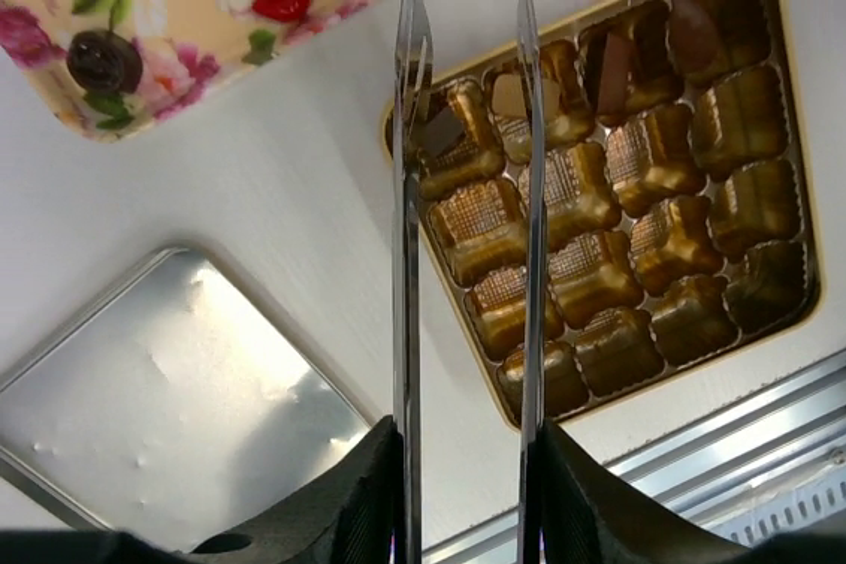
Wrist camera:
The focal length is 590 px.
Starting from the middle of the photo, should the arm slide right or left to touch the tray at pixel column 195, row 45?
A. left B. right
A.
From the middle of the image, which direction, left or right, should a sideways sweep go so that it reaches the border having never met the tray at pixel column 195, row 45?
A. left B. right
B.
